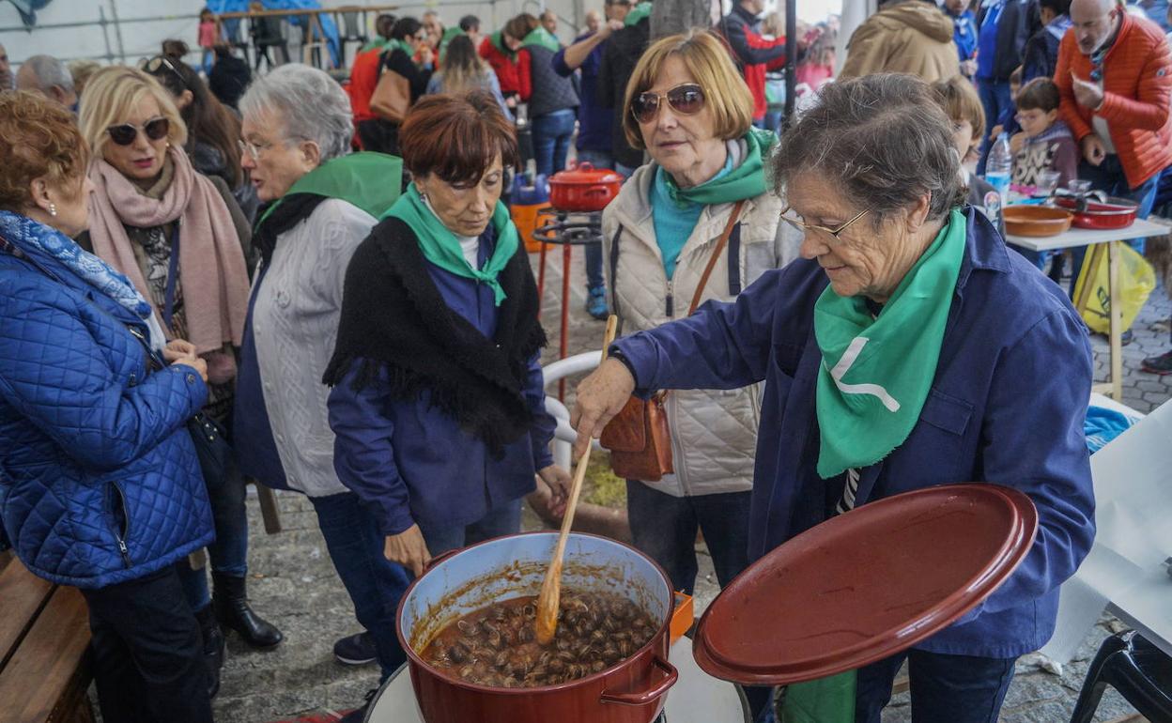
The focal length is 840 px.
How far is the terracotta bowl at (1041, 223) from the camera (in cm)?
470.7
